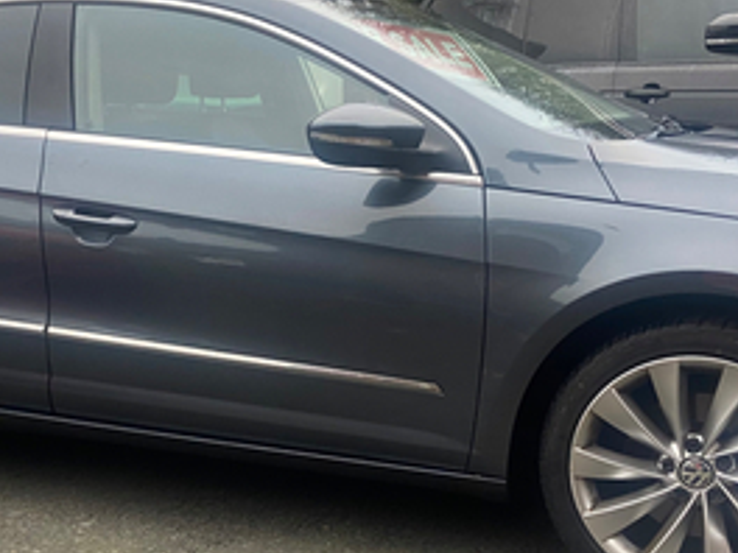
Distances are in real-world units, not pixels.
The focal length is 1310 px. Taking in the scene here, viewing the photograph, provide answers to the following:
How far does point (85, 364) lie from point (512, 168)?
1.31 m

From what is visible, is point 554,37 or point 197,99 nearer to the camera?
point 197,99

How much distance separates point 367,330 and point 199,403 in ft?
1.77

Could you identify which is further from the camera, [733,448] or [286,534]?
[286,534]

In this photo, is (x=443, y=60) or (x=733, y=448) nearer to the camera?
(x=733, y=448)

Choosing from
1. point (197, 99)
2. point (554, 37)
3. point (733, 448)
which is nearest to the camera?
point (733, 448)

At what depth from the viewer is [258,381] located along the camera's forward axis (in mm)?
3449

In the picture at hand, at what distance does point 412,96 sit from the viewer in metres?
3.44

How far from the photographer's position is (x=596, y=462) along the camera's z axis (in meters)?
3.15

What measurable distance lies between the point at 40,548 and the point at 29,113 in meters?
1.25

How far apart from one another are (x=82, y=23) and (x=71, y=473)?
1421 millimetres

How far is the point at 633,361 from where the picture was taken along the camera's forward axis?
310 cm

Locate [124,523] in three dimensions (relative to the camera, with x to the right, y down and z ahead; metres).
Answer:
(-0.71, 0.72, 3.72)

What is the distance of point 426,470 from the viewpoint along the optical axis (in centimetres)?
336

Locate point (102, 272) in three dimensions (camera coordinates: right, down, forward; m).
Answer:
(-0.73, -0.01, 3.58)

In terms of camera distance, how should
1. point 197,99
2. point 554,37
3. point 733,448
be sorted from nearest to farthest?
point 733,448
point 197,99
point 554,37

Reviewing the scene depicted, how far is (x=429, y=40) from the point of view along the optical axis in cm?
383

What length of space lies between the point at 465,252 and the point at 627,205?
0.40 m

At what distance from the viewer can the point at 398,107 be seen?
11.2 feet

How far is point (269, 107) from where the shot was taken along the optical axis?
355 cm

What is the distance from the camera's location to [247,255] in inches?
135

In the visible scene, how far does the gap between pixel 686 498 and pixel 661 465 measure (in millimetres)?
97

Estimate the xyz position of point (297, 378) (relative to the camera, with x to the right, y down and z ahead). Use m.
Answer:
(-0.19, 0.27, 3.41)
